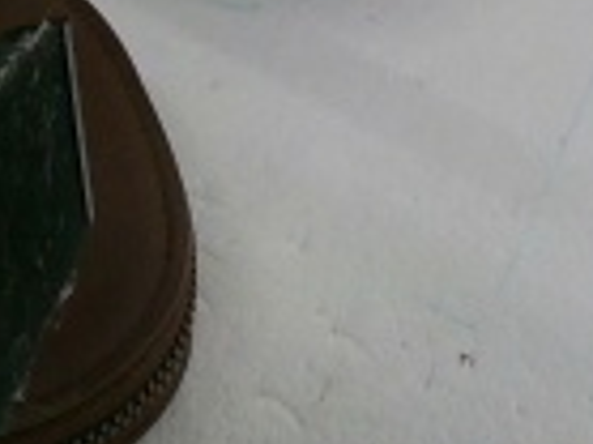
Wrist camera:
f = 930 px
Operator: What distance separates the point at column 441, row 330 from the camera?
Robot: about 18.8 cm
Operator: Is the point at column 223, row 399 or is the point at column 403, row 219 the farther one from the camera?
Robot: the point at column 403, row 219
Operator: What's the distance between the point at column 450, row 441 and the point at column 445, row 305?
Robot: about 2.9 cm
Operator: Tell me the distance between the point at column 441, row 330 and the point at column 270, row 262.
Robot: about 3.7 cm
